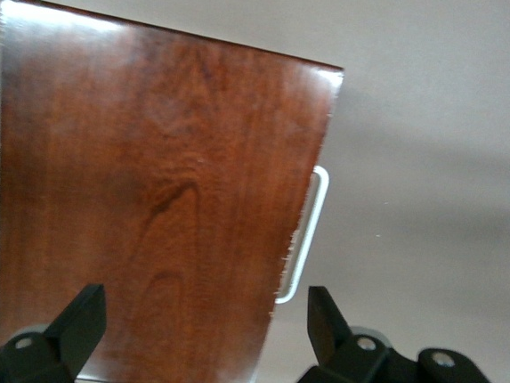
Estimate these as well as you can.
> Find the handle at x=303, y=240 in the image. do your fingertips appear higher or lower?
lower
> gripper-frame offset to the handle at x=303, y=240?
right 5.0 inches; down 3.0 inches; forward 14.6 inches
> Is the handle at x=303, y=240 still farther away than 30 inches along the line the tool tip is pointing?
no
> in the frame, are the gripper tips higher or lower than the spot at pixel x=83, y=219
lower
